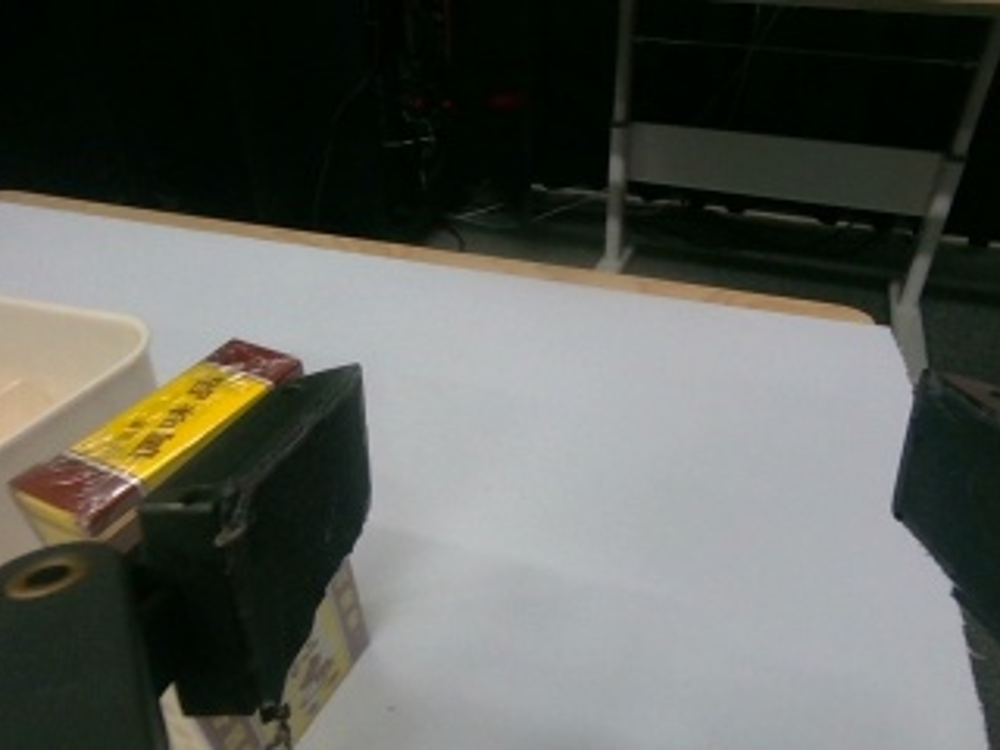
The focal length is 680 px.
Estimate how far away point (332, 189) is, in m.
1.55
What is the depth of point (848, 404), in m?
0.35
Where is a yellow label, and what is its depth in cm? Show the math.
Location: (173, 423)
Edges: (110, 468), (248, 376)
Apparent size = √((248 − 110)² + (468 − 376)²) = 166 px
Actual size ≈ 3.5 cm
Distance = focal length × actual size / apparent size = 680 × 3.5 / 166 = 14.3 cm
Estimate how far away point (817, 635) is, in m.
0.24
